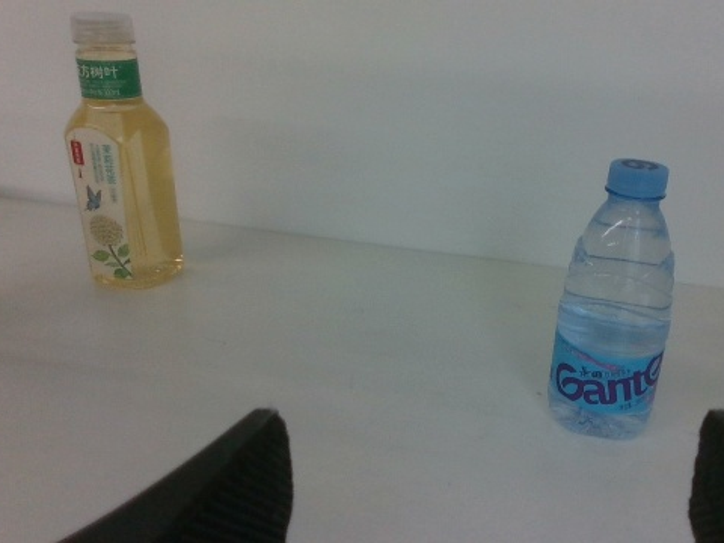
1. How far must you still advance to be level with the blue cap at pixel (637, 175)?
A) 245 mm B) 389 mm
A)
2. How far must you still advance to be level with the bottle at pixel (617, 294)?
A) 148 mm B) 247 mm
B)
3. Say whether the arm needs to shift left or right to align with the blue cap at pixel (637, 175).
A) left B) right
B)
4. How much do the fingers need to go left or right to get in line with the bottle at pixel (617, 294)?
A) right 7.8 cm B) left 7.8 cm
A)
